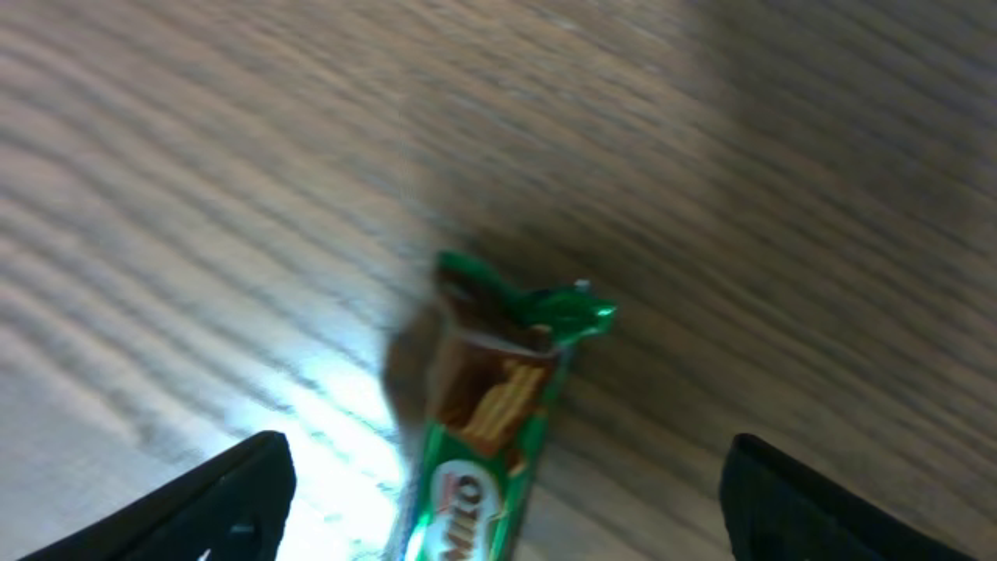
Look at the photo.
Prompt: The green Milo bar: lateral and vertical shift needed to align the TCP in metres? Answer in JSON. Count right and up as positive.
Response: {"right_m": 0.004, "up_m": 0.017}

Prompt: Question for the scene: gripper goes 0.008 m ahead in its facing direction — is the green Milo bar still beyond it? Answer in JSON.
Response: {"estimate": true}

